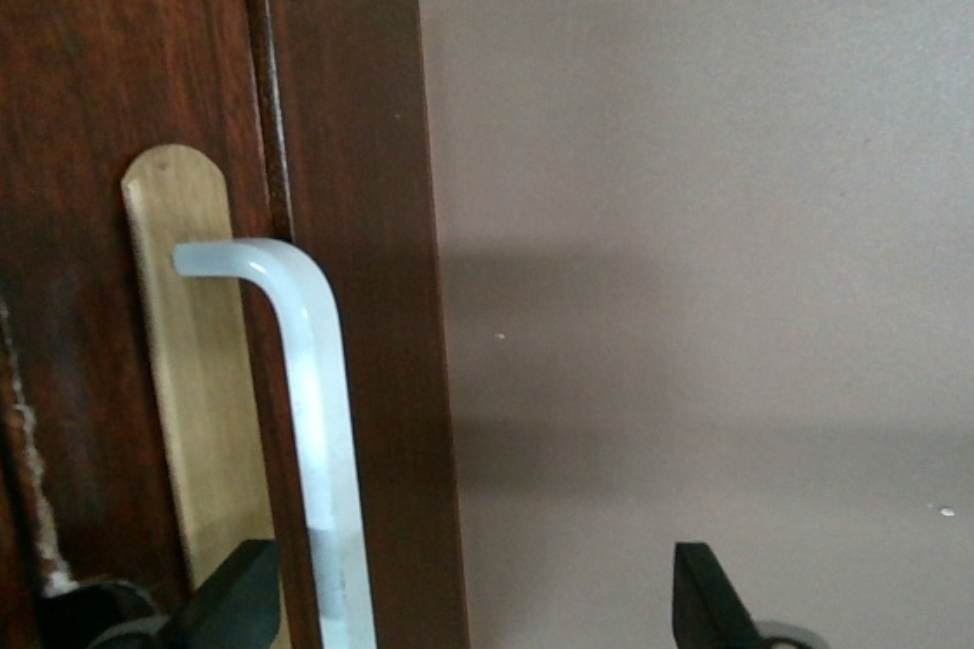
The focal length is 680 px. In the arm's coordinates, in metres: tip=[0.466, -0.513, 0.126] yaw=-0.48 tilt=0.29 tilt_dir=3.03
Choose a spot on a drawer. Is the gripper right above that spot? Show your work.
Drawer: pixel (330, 108)
Going straight down, the gripper lands at: (578, 407)
Gap right in the image ≈ -0.061 m
Gap up in the image ≈ 0.119 m
Image right, in the arm's axes = (cos(yaw), sin(yaw)) = (cos(-0.48), sin(-0.48)) = (0.887, -0.462)
Image up, in the arm's axes = (-sin(yaw), cos(yaw)) = (0.462, 0.887)
Move = gap right × image right + gap up × image up = -0.061 × (0.887, -0.462) + 0.119 × (0.462, 0.887) = (0.001, 0.134) m
New position = tip + move = (0.466, -0.513) + (0.001, 0.134) = (0.467, -0.379) m
Distance to move = √(0.001² + 0.134²) = 0.134 m
Lined up (within 0.02 m)? 0.134 ≥ 0.02, so no
